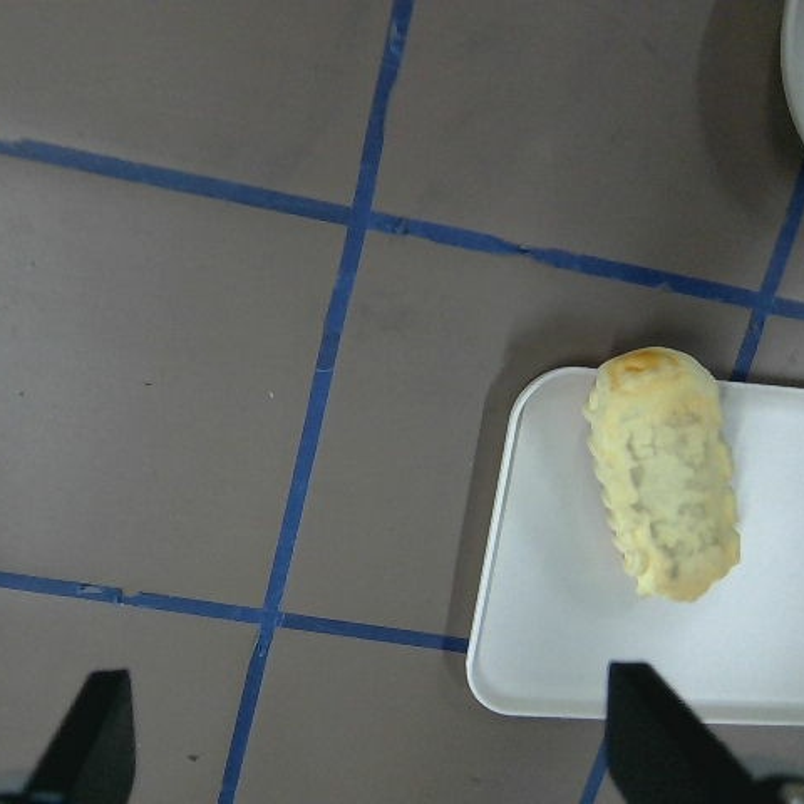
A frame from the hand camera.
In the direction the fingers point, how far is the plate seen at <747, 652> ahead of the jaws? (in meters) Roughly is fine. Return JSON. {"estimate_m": 0.32}
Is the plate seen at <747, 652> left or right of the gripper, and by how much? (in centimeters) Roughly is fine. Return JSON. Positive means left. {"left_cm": -27}
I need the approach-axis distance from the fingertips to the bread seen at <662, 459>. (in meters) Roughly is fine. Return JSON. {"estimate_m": 0.24}
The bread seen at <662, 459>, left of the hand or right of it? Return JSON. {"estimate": "right"}
